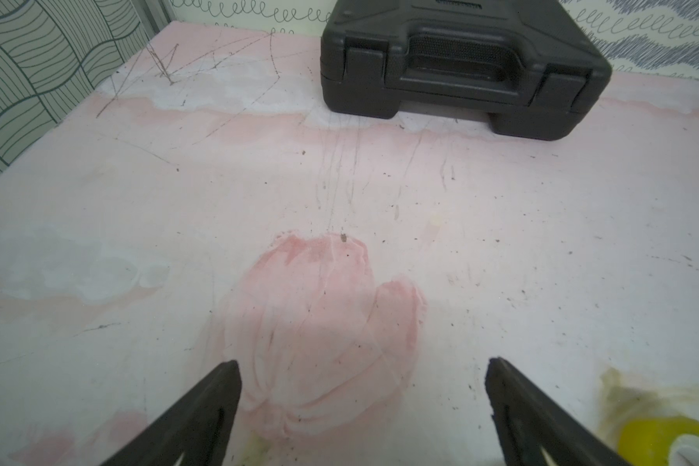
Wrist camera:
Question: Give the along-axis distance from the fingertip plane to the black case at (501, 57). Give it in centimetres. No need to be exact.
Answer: ~20cm

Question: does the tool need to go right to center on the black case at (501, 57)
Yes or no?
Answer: yes

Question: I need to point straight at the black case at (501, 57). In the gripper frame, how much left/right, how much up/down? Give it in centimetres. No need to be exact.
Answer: right by 12cm; up by 11cm

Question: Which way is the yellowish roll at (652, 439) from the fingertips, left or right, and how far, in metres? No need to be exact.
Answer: right by 0.13m

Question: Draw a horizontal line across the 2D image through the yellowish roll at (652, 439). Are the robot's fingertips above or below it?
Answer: above

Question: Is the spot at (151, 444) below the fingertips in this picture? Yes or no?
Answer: yes

